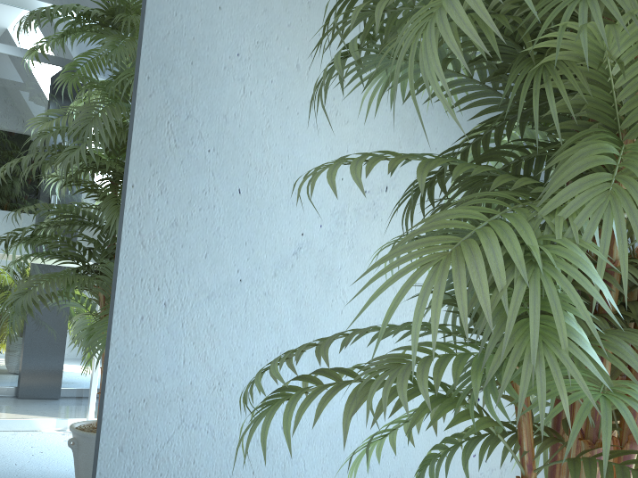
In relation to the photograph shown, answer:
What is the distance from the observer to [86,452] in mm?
1810

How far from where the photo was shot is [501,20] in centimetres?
94

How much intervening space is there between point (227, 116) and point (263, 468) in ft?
2.98

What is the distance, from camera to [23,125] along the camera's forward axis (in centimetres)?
174

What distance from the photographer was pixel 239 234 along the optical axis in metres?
2.00

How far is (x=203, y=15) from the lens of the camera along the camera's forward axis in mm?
1947

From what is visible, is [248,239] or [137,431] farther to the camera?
[248,239]

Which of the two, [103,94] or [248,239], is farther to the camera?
[248,239]

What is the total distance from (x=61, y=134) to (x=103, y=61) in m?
0.20

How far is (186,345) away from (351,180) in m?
0.64

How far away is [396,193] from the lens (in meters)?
2.26

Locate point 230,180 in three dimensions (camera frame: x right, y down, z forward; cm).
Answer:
(-22, -15, 199)

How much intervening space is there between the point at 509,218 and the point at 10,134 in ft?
4.13

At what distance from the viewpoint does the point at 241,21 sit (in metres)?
2.00

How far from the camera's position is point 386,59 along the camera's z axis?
121cm

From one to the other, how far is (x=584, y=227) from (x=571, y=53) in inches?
9.2

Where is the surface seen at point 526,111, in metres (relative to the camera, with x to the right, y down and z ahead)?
(0.31, -0.19, 1.18)

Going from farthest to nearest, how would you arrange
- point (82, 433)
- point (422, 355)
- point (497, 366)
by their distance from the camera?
point (422, 355)
point (82, 433)
point (497, 366)

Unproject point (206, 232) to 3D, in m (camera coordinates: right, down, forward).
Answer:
(-0.28, -0.02, 1.95)

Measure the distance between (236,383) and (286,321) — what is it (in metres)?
0.21

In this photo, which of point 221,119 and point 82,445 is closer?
point 82,445

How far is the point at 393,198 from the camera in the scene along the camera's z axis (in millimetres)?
2255

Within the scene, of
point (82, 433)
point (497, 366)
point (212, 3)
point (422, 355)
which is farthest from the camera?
point (422, 355)
